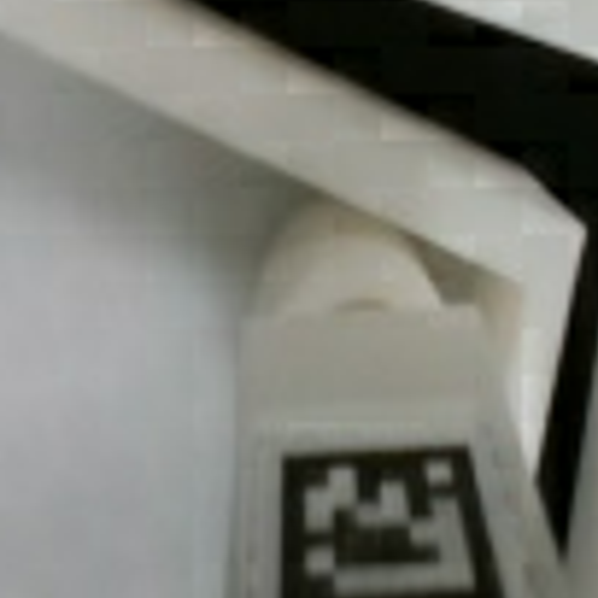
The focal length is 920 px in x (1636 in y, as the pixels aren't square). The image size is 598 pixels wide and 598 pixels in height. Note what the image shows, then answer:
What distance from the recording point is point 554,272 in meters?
0.12

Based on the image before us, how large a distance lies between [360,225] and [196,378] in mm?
40

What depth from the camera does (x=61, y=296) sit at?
0.15 meters

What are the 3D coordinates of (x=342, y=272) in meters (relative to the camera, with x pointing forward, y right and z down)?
(0.120, 0.006, -0.002)

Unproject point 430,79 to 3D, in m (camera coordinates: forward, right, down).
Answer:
(0.152, 0.022, -0.020)

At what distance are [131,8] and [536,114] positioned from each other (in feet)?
0.22

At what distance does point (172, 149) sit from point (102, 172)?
0.01m

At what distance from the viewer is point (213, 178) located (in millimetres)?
151

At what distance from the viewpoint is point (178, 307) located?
0.15 m

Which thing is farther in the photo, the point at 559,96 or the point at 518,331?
the point at 559,96

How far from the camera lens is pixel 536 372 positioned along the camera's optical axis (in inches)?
4.94

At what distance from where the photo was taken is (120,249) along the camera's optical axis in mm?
151

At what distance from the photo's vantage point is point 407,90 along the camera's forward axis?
15.2 centimetres

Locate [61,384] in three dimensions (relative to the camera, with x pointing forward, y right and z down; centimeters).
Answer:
(15.4, -3.9, 0.8)

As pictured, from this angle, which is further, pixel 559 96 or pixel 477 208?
pixel 559 96

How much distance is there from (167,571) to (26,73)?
0.168 feet

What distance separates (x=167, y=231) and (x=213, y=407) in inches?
0.72

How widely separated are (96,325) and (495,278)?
0.07m

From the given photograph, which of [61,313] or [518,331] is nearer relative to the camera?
[518,331]

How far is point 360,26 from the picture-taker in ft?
0.49

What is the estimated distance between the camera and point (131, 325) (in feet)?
0.50
